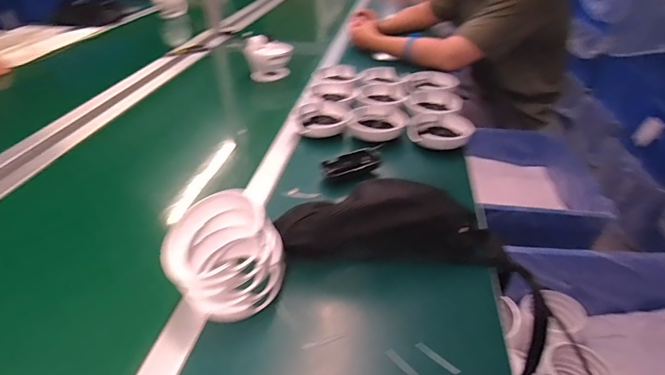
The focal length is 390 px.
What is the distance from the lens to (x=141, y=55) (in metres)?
1.979

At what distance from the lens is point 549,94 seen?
1.248 metres

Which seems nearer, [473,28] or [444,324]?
[444,324]

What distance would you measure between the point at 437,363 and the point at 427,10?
1391mm

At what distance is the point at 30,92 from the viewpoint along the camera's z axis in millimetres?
1743

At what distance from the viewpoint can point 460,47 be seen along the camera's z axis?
1.149m

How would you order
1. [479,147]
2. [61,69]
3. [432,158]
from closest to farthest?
[432,158], [479,147], [61,69]

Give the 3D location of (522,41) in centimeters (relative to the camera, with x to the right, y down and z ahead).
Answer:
(55.8, -42.7, 114.4)

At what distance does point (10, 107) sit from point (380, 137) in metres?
1.781

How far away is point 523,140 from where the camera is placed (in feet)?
3.992

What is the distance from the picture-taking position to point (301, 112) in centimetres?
83.5

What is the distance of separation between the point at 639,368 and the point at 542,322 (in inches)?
20.63

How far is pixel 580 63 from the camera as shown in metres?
2.100

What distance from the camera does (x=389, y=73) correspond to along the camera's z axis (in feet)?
3.428

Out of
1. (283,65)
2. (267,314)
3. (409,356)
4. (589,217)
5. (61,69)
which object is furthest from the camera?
(61,69)

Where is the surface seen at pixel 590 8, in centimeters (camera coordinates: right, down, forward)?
(153.6, -106.4, 232.7)

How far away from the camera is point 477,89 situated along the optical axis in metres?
1.395

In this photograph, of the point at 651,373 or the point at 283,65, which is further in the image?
the point at 283,65

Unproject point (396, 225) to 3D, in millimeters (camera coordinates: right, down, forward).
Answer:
(85, 51, 522)

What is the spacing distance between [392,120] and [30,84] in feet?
5.730

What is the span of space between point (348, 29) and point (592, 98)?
1.694 m

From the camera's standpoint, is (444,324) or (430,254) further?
(430,254)

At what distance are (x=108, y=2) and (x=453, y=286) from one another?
6.414 feet
